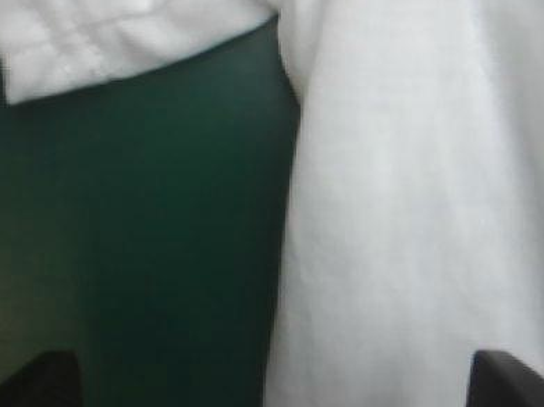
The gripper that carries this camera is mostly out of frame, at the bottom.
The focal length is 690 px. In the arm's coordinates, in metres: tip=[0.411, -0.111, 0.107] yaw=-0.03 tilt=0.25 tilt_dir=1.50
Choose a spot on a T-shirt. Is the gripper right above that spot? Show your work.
T-shirt: pixel (508, 79)
Where the gripper would land: (279, 364)
Gap right in the image ~ 0.046 m
Gap up in the image ~ 0.054 m
Image right, in the arm's axes = (cos(yaw), sin(yaw)) = (cos(-0.03), sin(-0.03)) = (1.000, -0.030)
Image up, in the arm's axes = (-sin(yaw), cos(yaw)) = (0.030, 1.000)
Move = gap right * image right + gap up * image up = 0.046 * (1.000, -0.030) + 0.054 * (0.030, 1.000) = (0.048, 0.053) m
Goal = tip + move = (0.411, -0.111) + (0.048, 0.053) = (0.459, -0.058) m
Length of the move = sqrt(0.048**2 + 0.053**2) = 0.072 m
Lined up (within 0.02 m)? 0.072 >= 0.02, so no
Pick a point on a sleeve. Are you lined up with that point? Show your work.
Sleeve: pixel (78, 3)
Where the gripper would land: (279, 364)
Gap right in the image ~ -0.037 m
Gap up in the image ~ 0.072 m
Image right, in the arm's axes = (cos(yaw), sin(yaw)) = (cos(-0.03), sin(-0.03)) = (1.000, -0.030)
Image up, in the arm's axes = (-sin(yaw), cos(yaw)) = (0.030, 1.000)
Move = gap right * image right + gap up * image up = -0.037 * (1.000, -0.030) + 0.072 * (0.030, 1.000) = (-0.035, 0.073) m
Goal = tip + move = (0.411, -0.111) + (-0.035, 0.073) = (0.376, -0.038) m
Length of the move = sqrt((-0.035)**2 + 0.073**2) = 0.081 m
Lined up (within 0.02 m)? 0.081 >= 0.02, so no
